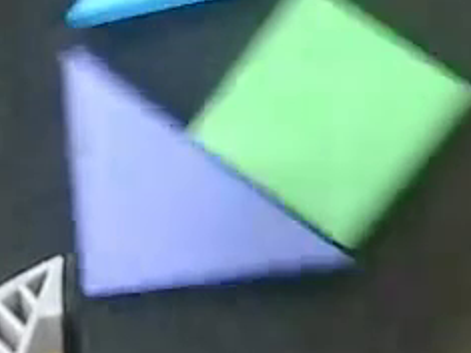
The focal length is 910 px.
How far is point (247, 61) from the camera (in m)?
0.165
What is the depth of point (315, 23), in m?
0.163
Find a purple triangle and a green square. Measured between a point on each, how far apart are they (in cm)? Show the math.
Purple triangle: at (151, 205), depth ≈ 16.4 cm
Green square: at (331, 105), depth ≈ 16.0 cm
Difference in the image plane ≈ 3.6 cm
Depth difference = 16.4 − 16.0 = 0.4 cm
Distance = √(difference in the image plane² + depth difference²) = √(3.6² + 0.4²) = 3.6 cm
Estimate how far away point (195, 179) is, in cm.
16.3
